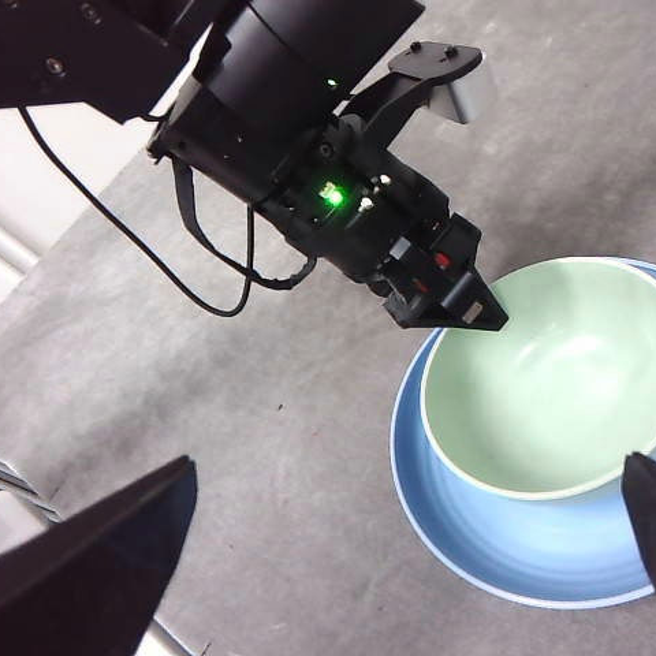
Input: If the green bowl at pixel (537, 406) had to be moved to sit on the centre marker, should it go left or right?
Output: Left
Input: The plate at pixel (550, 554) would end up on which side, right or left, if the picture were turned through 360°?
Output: Right
